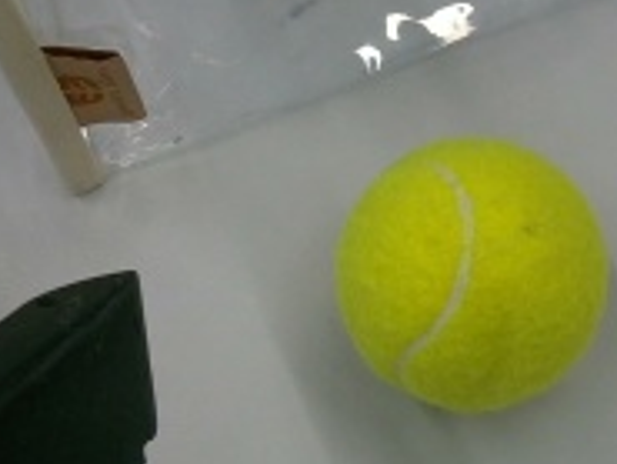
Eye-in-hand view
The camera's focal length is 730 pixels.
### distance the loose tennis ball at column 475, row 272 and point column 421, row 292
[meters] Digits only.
0.012

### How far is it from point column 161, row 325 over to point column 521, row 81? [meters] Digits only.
0.137

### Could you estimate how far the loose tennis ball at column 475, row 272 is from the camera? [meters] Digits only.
0.143

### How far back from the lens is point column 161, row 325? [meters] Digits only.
0.214

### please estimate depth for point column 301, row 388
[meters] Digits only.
0.201

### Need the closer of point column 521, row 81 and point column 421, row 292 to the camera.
point column 421, row 292

